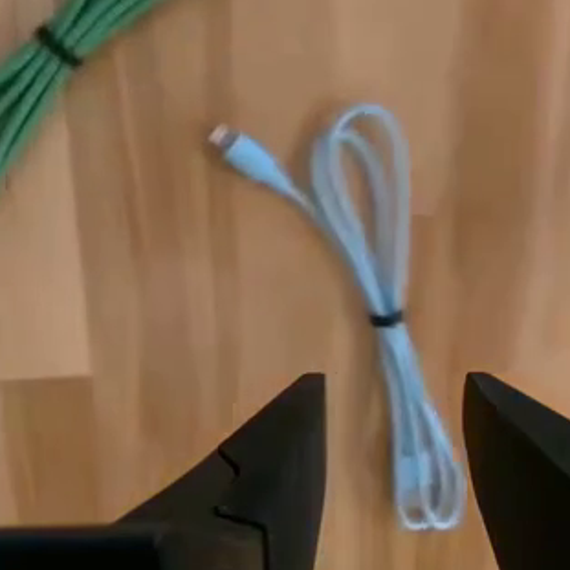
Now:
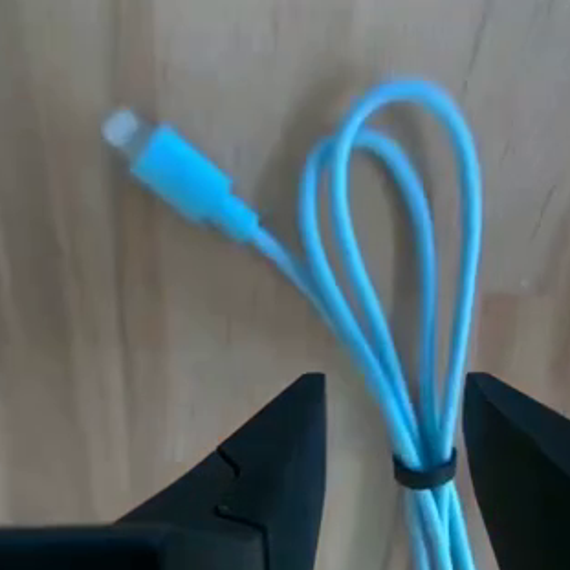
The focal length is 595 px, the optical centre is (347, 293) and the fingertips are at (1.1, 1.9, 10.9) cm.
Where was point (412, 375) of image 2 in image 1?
[377, 270]
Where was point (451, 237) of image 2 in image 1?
[392, 187]
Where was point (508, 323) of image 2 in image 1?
[427, 236]
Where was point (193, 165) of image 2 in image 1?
[256, 154]
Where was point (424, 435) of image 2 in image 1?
[385, 295]
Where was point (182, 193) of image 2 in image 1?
[249, 169]
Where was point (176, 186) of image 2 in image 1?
[247, 165]
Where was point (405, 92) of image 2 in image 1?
[365, 110]
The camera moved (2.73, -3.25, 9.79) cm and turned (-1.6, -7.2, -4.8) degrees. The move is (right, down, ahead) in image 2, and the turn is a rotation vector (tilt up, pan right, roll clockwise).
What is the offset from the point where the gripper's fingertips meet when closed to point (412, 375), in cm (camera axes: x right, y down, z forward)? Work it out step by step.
In image 1: (377, 270)
Lens distortion: small
With the camera's turn undone = (377, 270) rotated by (1.6, 7.2, 4.8) degrees = (455, 259)
Shift in y = 259 - 375 = -116 px
Pixels from centre = 259 - 293 = -34 px
Depth = (focal length × move down - pixels from centre × move ahead) / shift = (595 × (-3.25) - (-34) × 9.79) / (-116) = (-1933.75 - (-332.86)) / (-116) = -1600.89 / (-116) = 13.8 cm
Right of the camera = (x - centre x) × depth / focal length = (412 - 347) × 13.8 / 595 = 1.5 cm
Down from the camera = (y - centre y) × depth / focal length = (375 - 293) × 13.8 / 595 = 1.9 cm
Offset = (right, down, depth) - fingertips = (1.5, 1.9, 13.8) - (1.1, 1.9, 10.9) = (0.4, 0.0, 2.9) cm
Is that point where the fingertips would close? no
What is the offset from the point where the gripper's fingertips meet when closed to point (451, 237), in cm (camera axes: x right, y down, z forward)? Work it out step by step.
In image 1: (392, 187)
Lens distortion: small
With the camera's turn undone = (392, 187) rotated by (1.6, 7.2, 4.8) degrees = (478, 175)
Shift in y = 175 - 237 = -62 px
Pixels from centre = 175 - 293 = -118 px
Depth = (focal length × move down - pixels from centre × move ahead) / shift = (595 × (-3.25) - (-118) × 9.79) / (-62) = (-1933.75 - (-1155.22)) / (-62) = -778.53 / (-62) = 12.6 cm
Right of the camera = (x - centre x) × depth / focal length = (451 - 347) × 12.6 / 595 = 2.2 cm
Down from the camera = (y - centre y) × depth / focal length = (237 - 293) × 12.6 / 595 = -1.2 cm
Offset = (right, down, depth) - fingertips = (2.2, -1.2, 12.6) - (1.1, 1.9, 10.9) = (1.1, -3.1, 1.7) cm
Is that point where the fingertips would close? no
